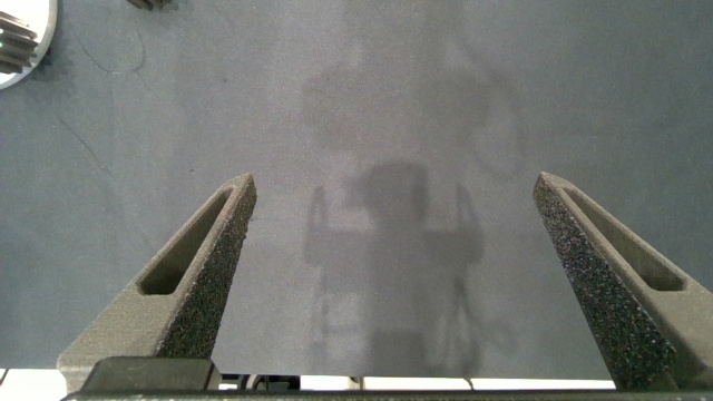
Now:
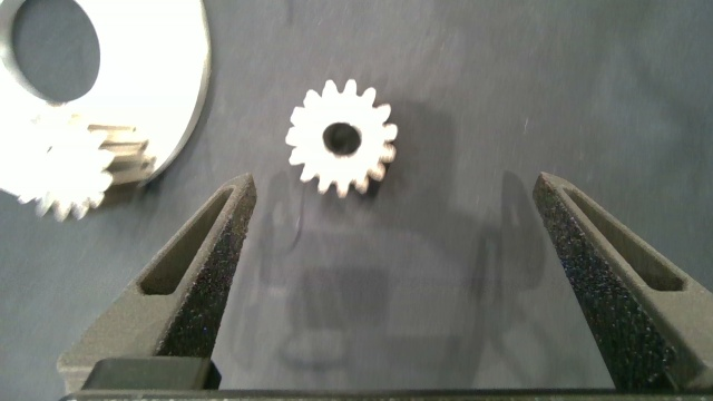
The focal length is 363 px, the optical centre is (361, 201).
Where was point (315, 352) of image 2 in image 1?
[186, 126]
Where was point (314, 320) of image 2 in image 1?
[176, 104]
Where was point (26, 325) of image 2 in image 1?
[1, 194]
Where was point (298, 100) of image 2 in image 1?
out of view
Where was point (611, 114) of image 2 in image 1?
out of view
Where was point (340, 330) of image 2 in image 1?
[194, 103]
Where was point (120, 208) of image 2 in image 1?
[32, 84]
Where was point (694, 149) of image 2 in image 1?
out of view
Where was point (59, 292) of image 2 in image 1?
[14, 160]
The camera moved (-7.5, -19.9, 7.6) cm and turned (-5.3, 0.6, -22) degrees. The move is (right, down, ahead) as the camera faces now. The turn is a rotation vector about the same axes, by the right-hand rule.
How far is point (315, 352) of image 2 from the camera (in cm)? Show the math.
In image 1: (186, 126)
Lens distortion: small
With the camera's turn undone = (186, 126) rotated by (5.3, -0.6, 22) degrees = (225, 27)
Disparity in y = 27 - 352 = -325 px
Pixels from centre = 27 - 201 = -174 px
Depth = (focal length · move down - pixels from centre · move ahead) / disparity = (363 · (-19.9) - (-174) · 7.6) / (-325) = (-7223.7 - (-1322.4)) / (-325) = -5901.3 / (-325) = 18.2 cm
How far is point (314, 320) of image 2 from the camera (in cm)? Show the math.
In image 1: (176, 104)
Lens distortion: small
With the camera's turn undone = (176, 104) rotated by (5.3, -0.6, 22) degrees = (223, 1)
Disparity in y = 1 - 320 = -319 px
Pixels from centre = 1 - 201 = -200 px
Depth = (focal length · move down - pixels from centre · move ahead) / disparity = (363 · (-19.9) - (-200) · 7.6) / (-319) = (-7223.7 - (-1520)) / (-319) = -5703.7 / (-319) = 17.9 cm
